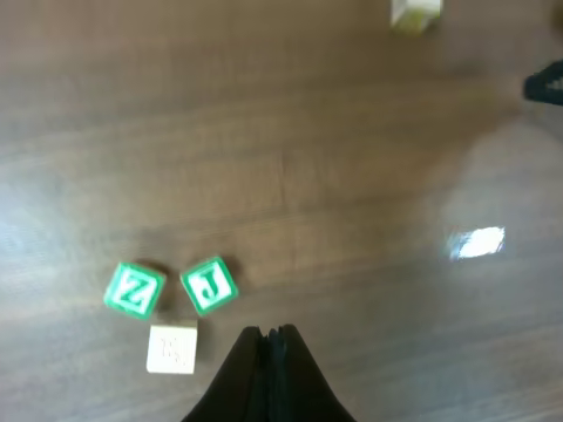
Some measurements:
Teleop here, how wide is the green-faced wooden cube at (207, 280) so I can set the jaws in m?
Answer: 0.031m.
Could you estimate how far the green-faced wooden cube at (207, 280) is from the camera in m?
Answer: 0.254m.
